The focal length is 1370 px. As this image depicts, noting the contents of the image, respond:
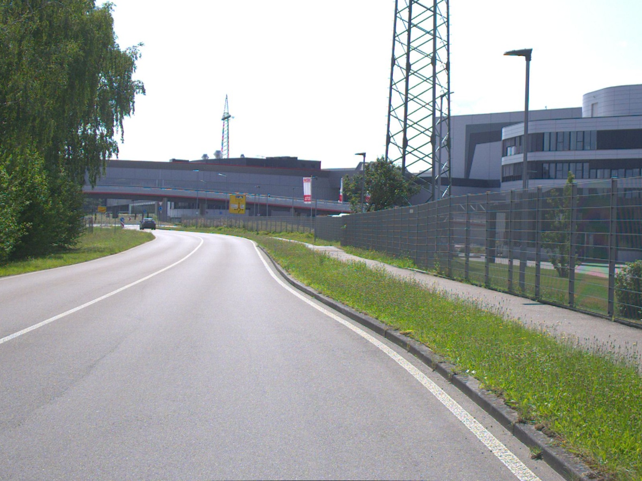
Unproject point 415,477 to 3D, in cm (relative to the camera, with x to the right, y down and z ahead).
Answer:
(57, 141, 823)

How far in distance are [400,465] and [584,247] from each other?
15026 millimetres

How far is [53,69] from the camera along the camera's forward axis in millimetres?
46979

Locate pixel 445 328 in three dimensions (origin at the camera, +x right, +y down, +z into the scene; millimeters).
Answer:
(1541, 1083, 17028)

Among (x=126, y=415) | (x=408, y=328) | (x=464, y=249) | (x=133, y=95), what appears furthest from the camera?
(x=133, y=95)

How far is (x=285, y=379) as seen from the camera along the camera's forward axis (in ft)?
43.7

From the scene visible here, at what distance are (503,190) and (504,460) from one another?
22.3 meters

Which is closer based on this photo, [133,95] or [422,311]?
[422,311]

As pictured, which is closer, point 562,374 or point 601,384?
point 601,384

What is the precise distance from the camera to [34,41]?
47949 millimetres

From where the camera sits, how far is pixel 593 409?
9298 mm

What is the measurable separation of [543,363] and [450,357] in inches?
70.6

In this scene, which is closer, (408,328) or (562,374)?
(562,374)

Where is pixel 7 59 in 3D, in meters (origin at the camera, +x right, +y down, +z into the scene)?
(-10.92, -6.27, 47.74)

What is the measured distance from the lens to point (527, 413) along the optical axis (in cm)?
1006

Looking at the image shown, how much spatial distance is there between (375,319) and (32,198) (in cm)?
2903

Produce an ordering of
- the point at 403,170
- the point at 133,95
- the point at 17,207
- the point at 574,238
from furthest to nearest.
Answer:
the point at 403,170 → the point at 133,95 → the point at 17,207 → the point at 574,238

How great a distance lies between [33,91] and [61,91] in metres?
0.97

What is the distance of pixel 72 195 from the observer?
5488 centimetres

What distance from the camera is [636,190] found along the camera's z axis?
1999cm

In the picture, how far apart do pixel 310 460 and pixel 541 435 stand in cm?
167

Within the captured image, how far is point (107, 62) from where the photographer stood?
58.2 metres

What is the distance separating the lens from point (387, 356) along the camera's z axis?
15.6 metres
